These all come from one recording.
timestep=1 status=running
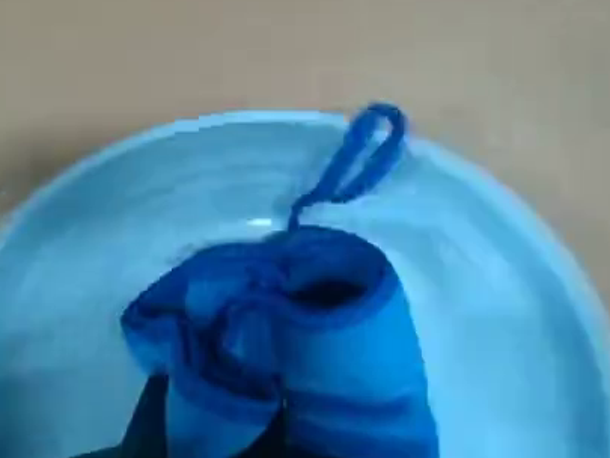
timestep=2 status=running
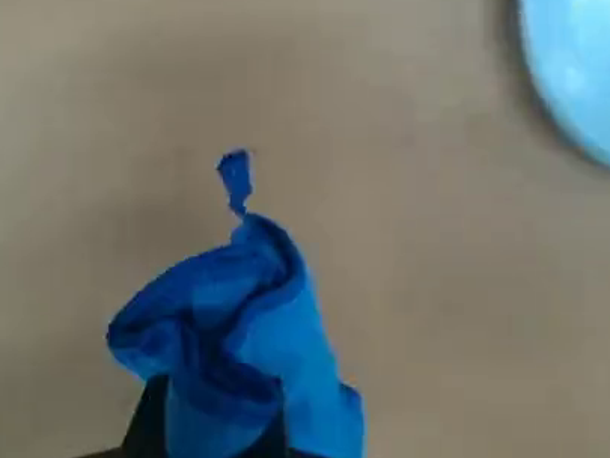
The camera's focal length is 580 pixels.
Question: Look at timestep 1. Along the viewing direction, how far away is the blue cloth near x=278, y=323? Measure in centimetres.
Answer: The depth is 13.5 centimetres.

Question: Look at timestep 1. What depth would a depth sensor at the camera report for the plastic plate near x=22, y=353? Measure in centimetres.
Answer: About 16.5 centimetres.

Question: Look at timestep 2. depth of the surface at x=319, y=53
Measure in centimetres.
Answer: About 30.5 centimetres.

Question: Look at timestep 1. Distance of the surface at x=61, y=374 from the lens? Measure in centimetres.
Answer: Close to 17.1 centimetres.

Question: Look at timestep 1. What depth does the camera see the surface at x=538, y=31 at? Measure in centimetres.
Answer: It's roughly 17.9 centimetres from the lens.

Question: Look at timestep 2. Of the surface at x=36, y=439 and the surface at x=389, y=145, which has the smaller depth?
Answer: That would be the surface at x=389, y=145.

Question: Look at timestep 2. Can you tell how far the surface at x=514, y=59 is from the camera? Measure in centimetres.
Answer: Looks like 30.5 centimetres.

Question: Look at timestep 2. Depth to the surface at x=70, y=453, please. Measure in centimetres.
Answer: 39.8 centimetres or so.

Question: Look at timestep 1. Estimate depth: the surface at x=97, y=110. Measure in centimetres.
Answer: 17.0 centimetres or so.

